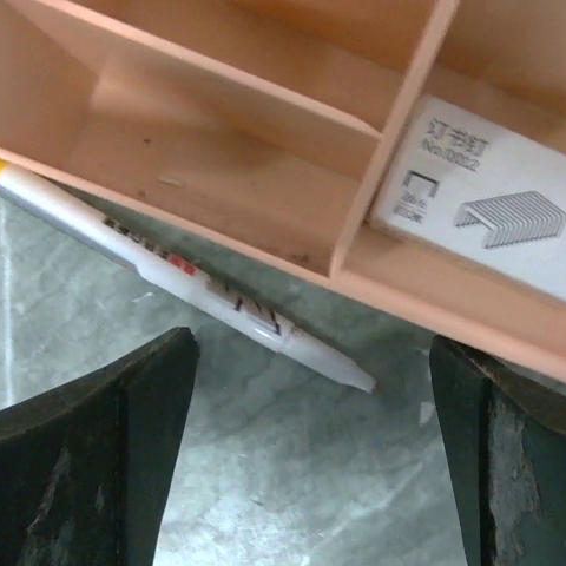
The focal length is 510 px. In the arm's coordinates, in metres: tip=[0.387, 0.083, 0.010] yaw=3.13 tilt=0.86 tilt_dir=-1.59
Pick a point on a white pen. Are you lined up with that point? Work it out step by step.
White pen: pixel (12, 182)
Where the gripper would land if lowered vertically: (312, 344)
Error right in the image ≈ -0.085 m
Error up in the image ≈ 0.046 m
Image right, in the arm's axes = (cos(yaw), sin(yaw)) = (cos(3.13), sin(3.13)) = (-1.000, 0.012)
Image up, in the arm's axes = (-sin(yaw), cos(yaw)) = (-0.012, -1.000)
Move = error right × image right + error up × image up = -0.085 × (-1.000, 0.012) + 0.046 × (-0.012, -1.000) = (0.084, -0.047) m
Target = tip + move = (0.387, 0.083) + (0.084, -0.047) = (0.471, 0.036) m
Length of the move = √(0.084² + (-0.047)²) = 0.096 m
Lined up (within 0.02 m)? 0.096 ≥ 0.02, so no
